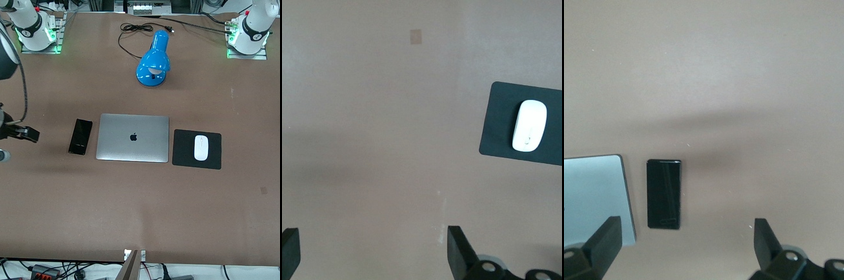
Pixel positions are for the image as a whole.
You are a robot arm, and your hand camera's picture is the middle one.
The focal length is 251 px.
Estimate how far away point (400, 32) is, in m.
0.524
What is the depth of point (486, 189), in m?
0.574
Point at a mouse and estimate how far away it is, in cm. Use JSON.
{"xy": [529, 126], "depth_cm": 52.2}
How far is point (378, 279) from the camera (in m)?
0.631
